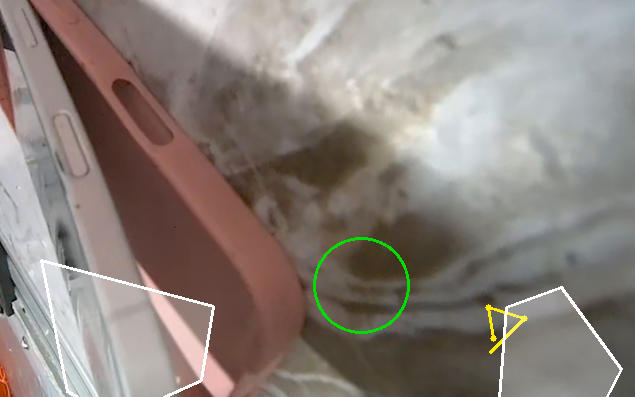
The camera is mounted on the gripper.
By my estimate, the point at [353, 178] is 83 millimeters from the camera.
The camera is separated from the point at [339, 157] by 83 millimeters.
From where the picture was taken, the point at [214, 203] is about 101 millimeters away.
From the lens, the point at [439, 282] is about 81 millimeters away.
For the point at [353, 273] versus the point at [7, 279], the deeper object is the point at [7, 279].
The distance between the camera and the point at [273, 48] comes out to 83 millimeters.
